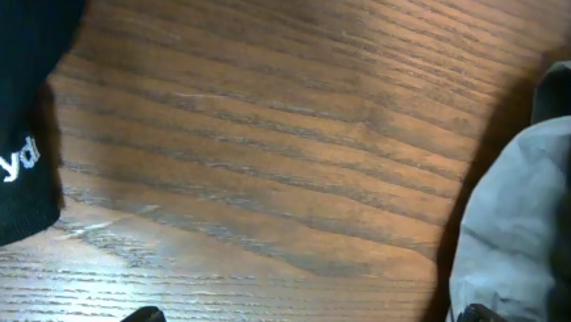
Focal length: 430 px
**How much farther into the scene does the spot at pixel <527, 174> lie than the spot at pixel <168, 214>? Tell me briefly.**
Looks like 30mm.

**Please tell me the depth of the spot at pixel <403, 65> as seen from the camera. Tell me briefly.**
Approximately 194mm.

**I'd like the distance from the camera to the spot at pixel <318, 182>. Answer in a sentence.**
I'd estimate 186mm.

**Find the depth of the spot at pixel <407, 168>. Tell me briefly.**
Depth: 199mm.

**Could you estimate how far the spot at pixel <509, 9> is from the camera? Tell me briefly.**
Estimated at 209mm.

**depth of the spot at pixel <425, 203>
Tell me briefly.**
203mm.

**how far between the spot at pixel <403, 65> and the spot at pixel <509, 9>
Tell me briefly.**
Approximately 68mm.

